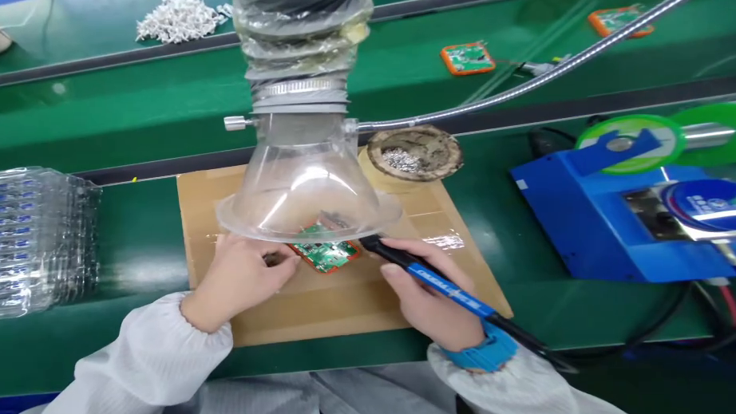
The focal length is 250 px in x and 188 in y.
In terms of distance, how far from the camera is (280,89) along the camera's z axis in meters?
0.18

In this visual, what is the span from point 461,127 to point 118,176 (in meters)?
0.59

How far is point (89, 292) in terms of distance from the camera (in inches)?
8.90

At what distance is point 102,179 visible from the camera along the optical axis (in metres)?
0.26

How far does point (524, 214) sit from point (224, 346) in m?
0.43

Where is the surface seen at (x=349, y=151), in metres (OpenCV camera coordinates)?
(-0.017, -0.066, 0.239)

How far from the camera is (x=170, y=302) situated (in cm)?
21.4

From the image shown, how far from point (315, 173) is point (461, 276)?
0.594 feet

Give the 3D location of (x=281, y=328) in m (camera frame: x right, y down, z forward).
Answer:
(-0.098, 0.195, 0.300)

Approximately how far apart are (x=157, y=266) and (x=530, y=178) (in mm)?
583

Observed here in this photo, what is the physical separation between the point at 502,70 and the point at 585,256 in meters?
0.39

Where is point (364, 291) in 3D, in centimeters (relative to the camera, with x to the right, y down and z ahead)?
(-0.7, 13.4, 34.0)

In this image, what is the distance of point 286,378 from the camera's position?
0.31m

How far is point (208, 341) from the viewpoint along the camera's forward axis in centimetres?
20.5

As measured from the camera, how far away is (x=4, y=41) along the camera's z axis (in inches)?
10.49

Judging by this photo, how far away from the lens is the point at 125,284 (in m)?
0.28

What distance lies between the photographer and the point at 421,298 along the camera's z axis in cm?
28.4
